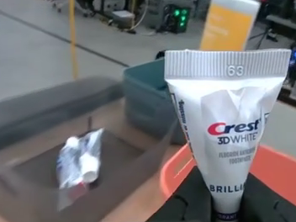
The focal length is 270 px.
Q: Of the silvery-white Crest tube at <228, 122> and the spot at pixel <39, 47>, which is a longer way from the camera?
A: The spot at pixel <39, 47>
Q: dist the spot at pixel <175, 1> to the silvery-white Crest tube at <228, 122>? (in metres)
A: 4.52 metres
Q: how far away is the spot at pixel <231, 220> from the camera in this shot
(in metres)
A: 0.08 metres
Q: how much further back is the spot at pixel <134, 62> compared to the spot at pixel <30, 109>
(in metres)
A: 2.87 metres
Q: Which object, the spot at pixel <184, 74> or the spot at pixel <9, 37>, has more distance to the camera?
A: The spot at pixel <9, 37>
Q: How far does the camera sit from the spot at pixel <175, 1>? (in metres)
A: 4.25 metres
Q: Measure how far the spot at pixel <30, 109> and the spot at pixel <9, 37> are from each other. (in metres)
A: 3.37 metres
